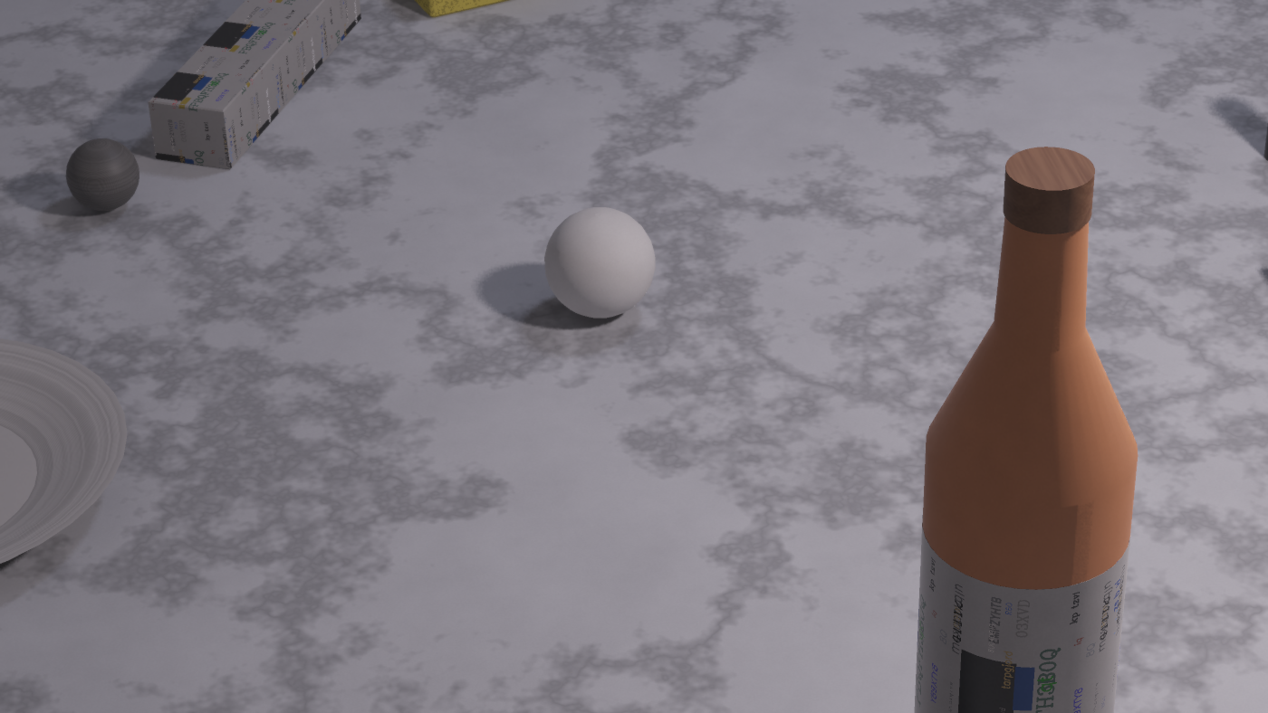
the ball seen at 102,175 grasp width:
4cm
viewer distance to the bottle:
96cm
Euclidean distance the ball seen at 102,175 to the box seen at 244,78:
12cm
